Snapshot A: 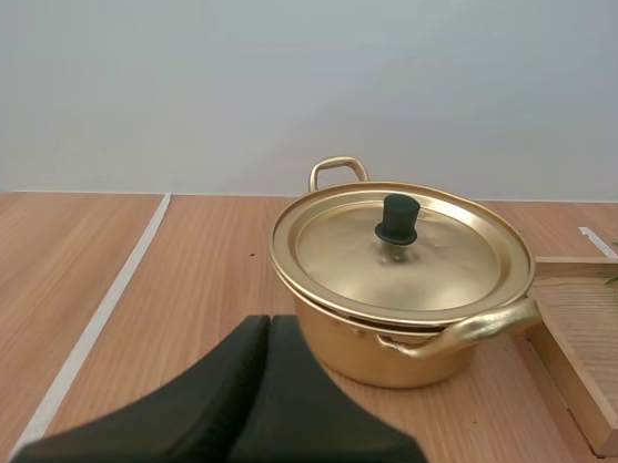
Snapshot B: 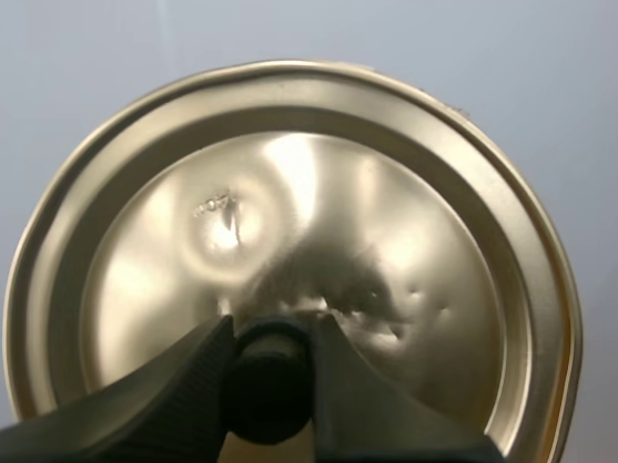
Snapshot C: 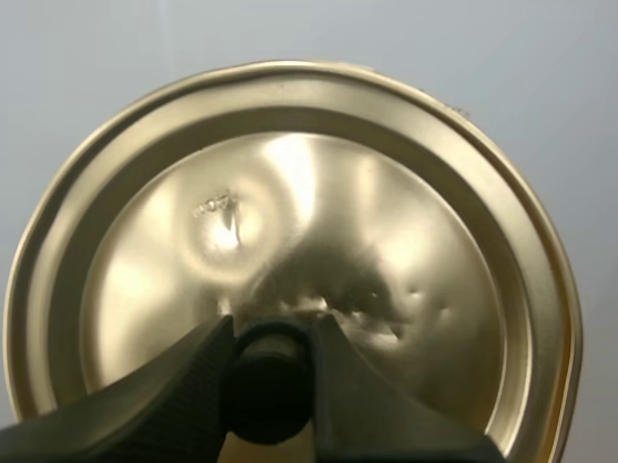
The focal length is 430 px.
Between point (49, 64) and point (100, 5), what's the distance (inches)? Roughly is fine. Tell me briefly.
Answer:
distance from point (49, 64) to point (100, 5) is roughly 3 in
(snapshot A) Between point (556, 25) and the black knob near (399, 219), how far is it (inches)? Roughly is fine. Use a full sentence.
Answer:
In the real scene, the black knob near (399, 219) and point (556, 25) are separated by 11 in, point to point.
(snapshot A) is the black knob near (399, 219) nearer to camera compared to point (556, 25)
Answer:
Yes.
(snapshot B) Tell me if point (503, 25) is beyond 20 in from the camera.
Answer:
No.
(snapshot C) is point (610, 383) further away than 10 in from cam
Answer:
Yes.
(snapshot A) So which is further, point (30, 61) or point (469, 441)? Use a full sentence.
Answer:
Measured from the camera, the farther of point (30, 61) and point (469, 441) is point (30, 61).
